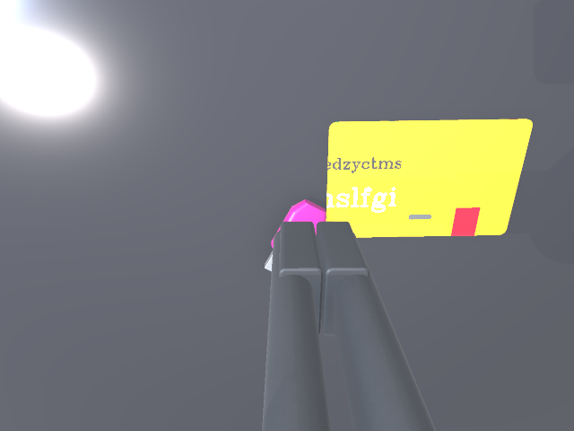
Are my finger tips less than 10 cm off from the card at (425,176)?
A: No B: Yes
B
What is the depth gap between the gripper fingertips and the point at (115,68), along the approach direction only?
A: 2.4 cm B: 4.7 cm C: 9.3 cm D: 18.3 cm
B
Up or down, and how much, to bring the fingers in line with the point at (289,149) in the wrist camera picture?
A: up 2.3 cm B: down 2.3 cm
A
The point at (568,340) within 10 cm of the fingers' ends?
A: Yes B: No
B
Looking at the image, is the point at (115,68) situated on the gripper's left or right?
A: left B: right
A
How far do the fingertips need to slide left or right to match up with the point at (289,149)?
left 0.8 cm
